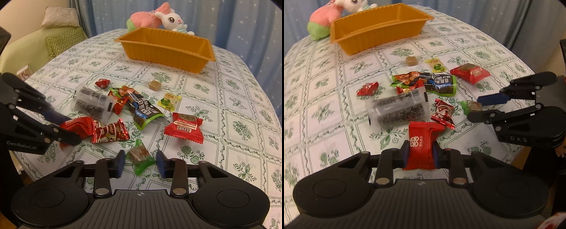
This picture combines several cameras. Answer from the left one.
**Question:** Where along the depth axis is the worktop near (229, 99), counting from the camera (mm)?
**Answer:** About 258 mm

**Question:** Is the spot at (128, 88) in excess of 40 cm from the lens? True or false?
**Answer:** False

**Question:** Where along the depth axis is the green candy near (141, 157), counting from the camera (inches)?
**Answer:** About 6.1 in

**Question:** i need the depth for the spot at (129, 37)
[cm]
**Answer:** About 36.3 cm

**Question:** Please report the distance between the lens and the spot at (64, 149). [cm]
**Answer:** About 17.2 cm

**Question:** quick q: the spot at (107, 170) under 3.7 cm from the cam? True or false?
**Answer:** False

